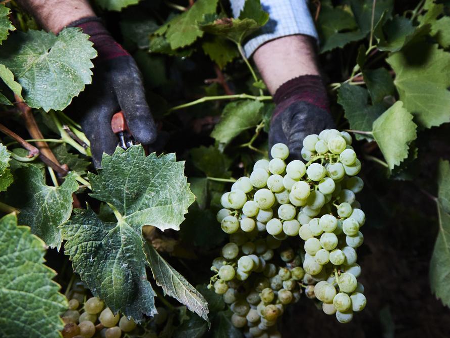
Question: How wide is the bunch of green grapes at pixel [299, 218], so I know how far to open the claw, in centimeters?
Answer: About 14.2 cm.

Question: From the image, estimate how long the bunch of green grapes at pixel [299, 218] really is. (Unit: centimeters)
Answer: About 20.7 cm.

